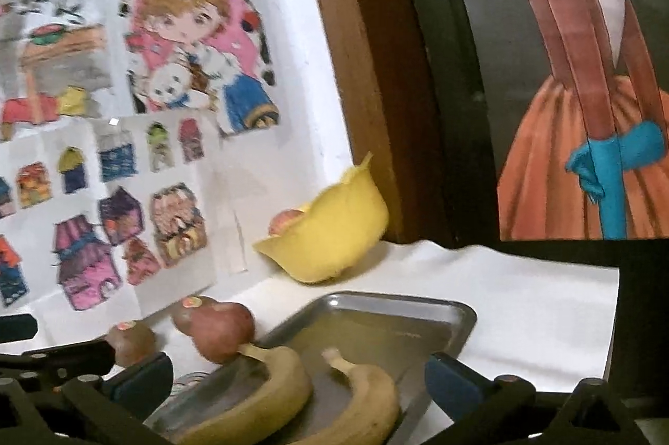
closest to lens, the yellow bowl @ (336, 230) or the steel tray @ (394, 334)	The steel tray.
